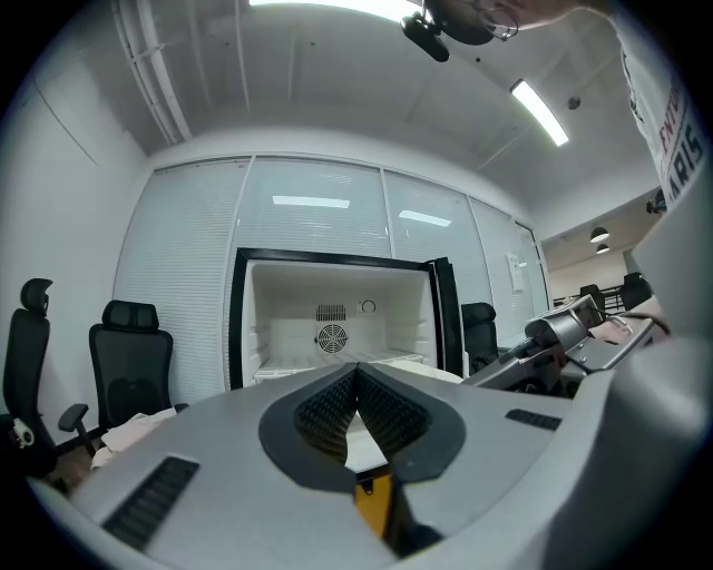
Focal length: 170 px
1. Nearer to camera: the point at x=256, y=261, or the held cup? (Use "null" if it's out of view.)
null
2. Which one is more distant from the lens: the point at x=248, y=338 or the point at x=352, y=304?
the point at x=352, y=304
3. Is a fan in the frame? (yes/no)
yes
